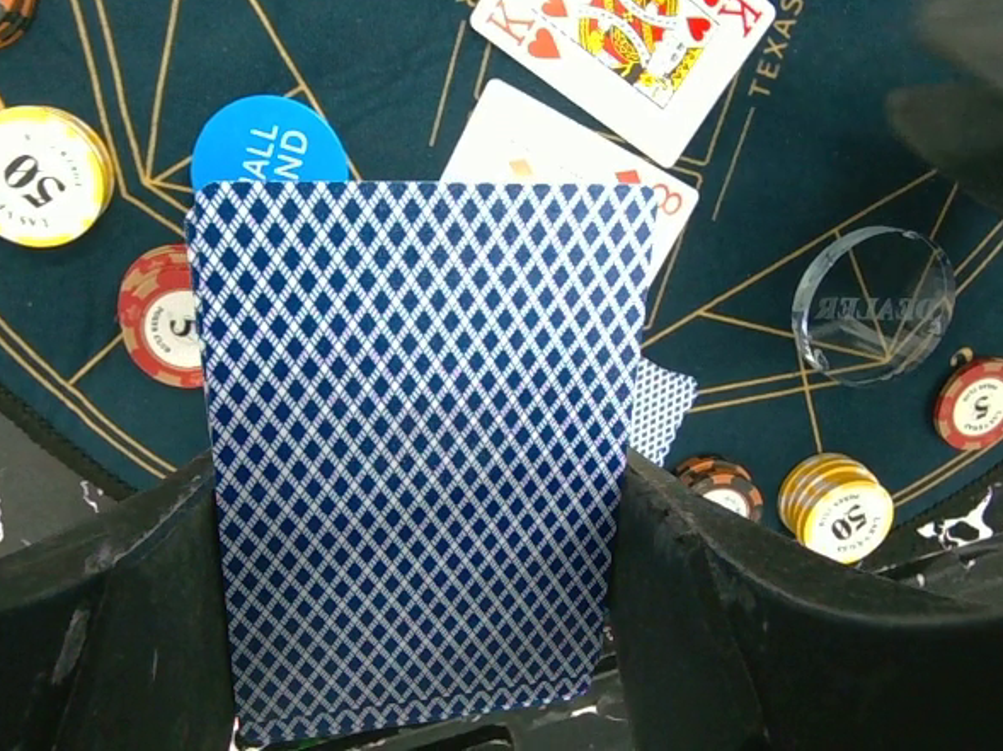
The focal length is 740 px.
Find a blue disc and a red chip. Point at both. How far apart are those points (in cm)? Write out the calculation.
Blue disc: pixel (268, 142), depth ≈ 23.3 cm
Red chip: pixel (159, 317), depth ≈ 23.6 cm
Offset in the image plane ≈ 6.6 cm
Depth offset = 23.6 - 23.3 = 0.3 cm
Distance = sqrt(offset in the image plane^2 + depth offset^2) = sqrt(6.6^2 + 0.3^2) = 6.6 cm
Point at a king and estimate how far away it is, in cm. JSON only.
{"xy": [620, 28], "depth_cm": 24.1}
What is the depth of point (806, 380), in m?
0.297
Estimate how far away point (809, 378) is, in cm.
29.7
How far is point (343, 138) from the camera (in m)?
0.242
